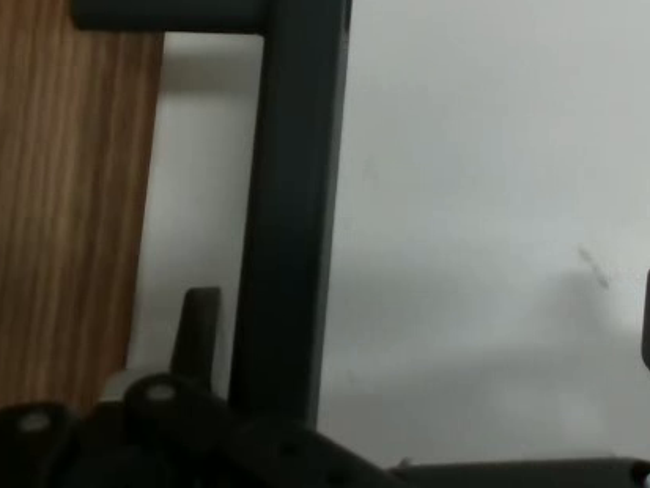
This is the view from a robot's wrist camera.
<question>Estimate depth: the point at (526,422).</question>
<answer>About 225mm</answer>
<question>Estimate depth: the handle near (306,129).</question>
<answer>About 189mm</answer>
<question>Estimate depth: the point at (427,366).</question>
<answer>About 230mm</answer>
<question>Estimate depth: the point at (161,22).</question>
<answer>About 190mm</answer>
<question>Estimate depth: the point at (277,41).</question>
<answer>About 189mm</answer>
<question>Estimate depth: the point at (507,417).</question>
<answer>About 226mm</answer>
